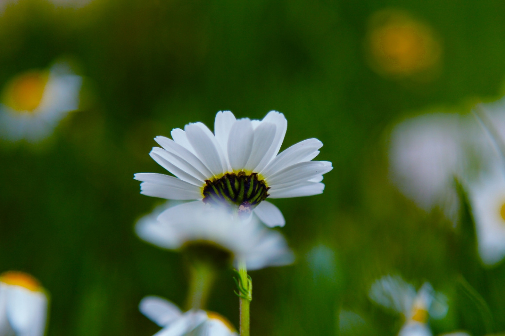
<question>As seen in the photo, which lies farther from the camera: the white daisy flower at 236,165 or the point at 428,272?</question>
<answer>The point at 428,272.</answer>
<question>distance the point at 170,185 and the white petal at 167,187</question>
<answer>0.1 cm.</answer>
<question>Determine whether the point at 419,260 or the point at 170,185 is closer to the camera.</question>
<answer>The point at 170,185.</answer>
<question>what is distance of the white petal at 167,187 to the camera</question>
<answer>12.9 cm.</answer>
<question>Give the 3D distance separating the white daisy flower at 236,165 and the point at 428,272.</question>
<answer>8.0 cm.</answer>
<question>What's the camera's distance to the point at 246,200?</question>
<answer>13.3 cm.</answer>
<question>How far apart are the point at 246,200 and the point at 419,260 in real space, point to point?</question>
<answer>7.8 cm.</answer>
